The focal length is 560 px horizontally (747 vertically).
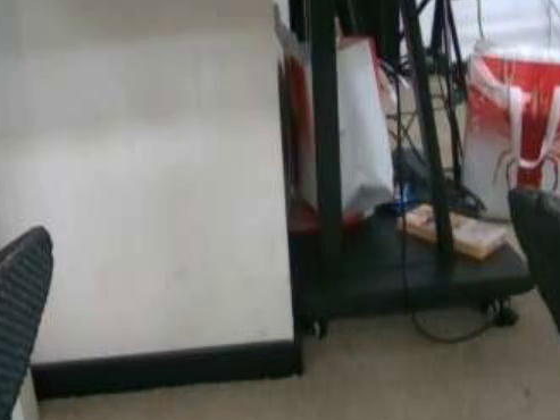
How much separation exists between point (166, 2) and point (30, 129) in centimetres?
25.5

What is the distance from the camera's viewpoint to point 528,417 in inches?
32.31

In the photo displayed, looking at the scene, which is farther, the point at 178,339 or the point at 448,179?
the point at 448,179

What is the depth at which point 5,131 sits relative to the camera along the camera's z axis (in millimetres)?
804

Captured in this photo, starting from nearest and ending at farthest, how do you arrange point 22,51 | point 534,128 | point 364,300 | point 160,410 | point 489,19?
1. point 22,51
2. point 160,410
3. point 364,300
4. point 534,128
5. point 489,19

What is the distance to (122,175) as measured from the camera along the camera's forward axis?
2.734 feet

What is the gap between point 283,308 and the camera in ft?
2.974

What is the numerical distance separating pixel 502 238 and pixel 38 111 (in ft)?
2.733

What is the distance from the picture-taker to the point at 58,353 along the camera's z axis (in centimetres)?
90.1

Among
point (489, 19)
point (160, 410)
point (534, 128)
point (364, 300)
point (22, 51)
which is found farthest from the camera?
point (489, 19)

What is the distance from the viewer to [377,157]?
42.86 inches

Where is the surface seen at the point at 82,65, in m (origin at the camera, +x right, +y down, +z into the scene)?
(-0.288, -0.159, 0.788)

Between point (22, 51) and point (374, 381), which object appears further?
point (374, 381)

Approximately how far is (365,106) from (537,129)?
0.454 metres

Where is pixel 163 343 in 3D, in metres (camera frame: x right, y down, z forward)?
(-0.191, 0.166, 0.909)

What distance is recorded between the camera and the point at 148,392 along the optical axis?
0.914 m

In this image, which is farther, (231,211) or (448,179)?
(448,179)

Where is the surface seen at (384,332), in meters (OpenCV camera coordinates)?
(0.188, 0.164, 1.018)

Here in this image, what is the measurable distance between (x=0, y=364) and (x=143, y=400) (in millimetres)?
852

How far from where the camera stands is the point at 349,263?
3.475 feet

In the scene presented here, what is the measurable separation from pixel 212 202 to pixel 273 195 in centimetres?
9.3

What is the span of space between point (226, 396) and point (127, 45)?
44.1 cm

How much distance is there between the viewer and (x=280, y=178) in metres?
0.852
